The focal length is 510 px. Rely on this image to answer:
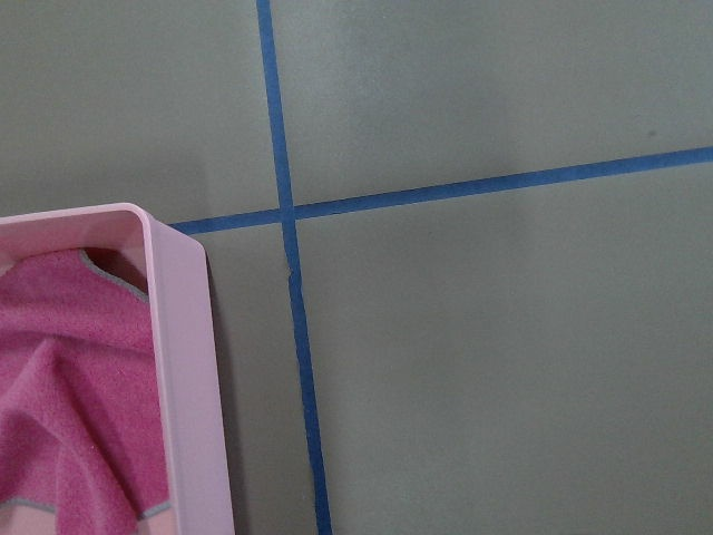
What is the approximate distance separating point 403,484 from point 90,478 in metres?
0.215

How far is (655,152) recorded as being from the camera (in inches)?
14.29

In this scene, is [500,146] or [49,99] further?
[49,99]

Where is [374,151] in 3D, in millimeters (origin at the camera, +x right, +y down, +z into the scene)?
(12, -84, 377)

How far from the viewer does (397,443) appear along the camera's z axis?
1.200 ft

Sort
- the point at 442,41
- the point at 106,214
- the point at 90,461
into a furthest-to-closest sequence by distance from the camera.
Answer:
the point at 442,41 > the point at 90,461 > the point at 106,214

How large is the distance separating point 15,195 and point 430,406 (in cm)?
35.4

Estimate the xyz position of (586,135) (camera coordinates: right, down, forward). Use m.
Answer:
(0.163, -0.093, 0.367)

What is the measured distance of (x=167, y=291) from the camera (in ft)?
0.971

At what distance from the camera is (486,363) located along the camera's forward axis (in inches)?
14.34

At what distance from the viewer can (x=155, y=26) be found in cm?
39.4

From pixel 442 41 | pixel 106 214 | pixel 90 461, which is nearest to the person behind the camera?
pixel 106 214

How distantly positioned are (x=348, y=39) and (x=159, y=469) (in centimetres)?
34.3

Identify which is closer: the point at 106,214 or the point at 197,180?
the point at 106,214

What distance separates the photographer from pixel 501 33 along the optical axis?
375 millimetres

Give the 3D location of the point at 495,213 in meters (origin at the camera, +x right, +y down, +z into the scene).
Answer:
(0.098, -0.037, 0.369)

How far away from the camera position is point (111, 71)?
395mm

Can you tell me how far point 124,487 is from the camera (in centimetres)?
37.1

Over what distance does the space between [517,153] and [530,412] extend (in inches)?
7.25

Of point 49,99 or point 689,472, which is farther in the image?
point 49,99

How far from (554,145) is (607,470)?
0.755 feet

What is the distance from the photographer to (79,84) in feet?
1.302

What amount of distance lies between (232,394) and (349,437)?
0.091 meters
